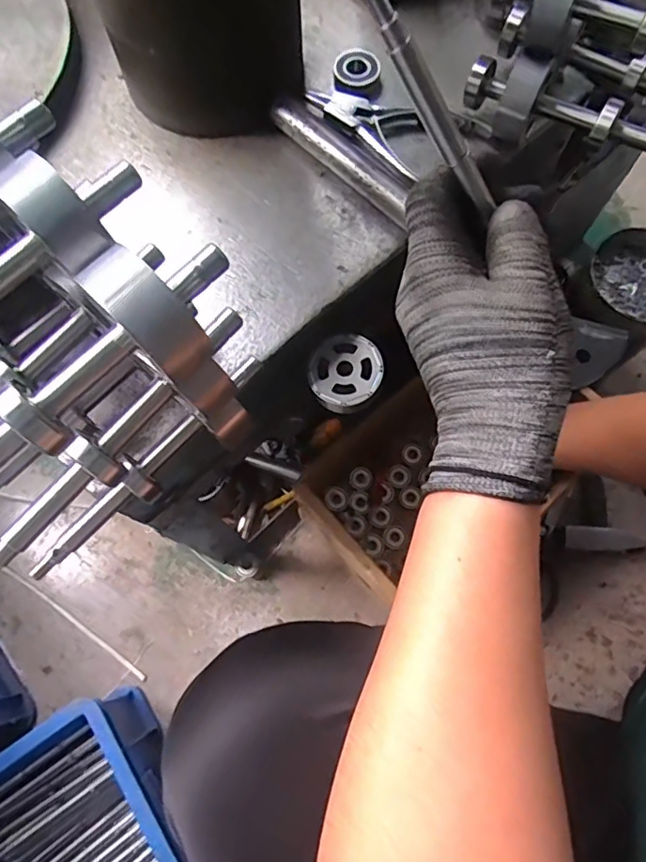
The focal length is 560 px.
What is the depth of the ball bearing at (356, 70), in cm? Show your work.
Edges: (356, 48), (356, 95)
Physical size ≈ 3.5 cm
Size in pixels = 95 - 48 = 47 px
Depth = focal length * physical size / size in pixels = 560 * 3.5 / 47 = 41.7 cm
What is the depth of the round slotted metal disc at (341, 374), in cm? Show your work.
Edges: (345, 333), (345, 414)
Physical size ≈ 5.6 cm
Size in pixels = 414 - 333 = 81 px
Depth = focal length * physical size / size in pixels = 560 * 5.6 / 81 = 38.7 cm
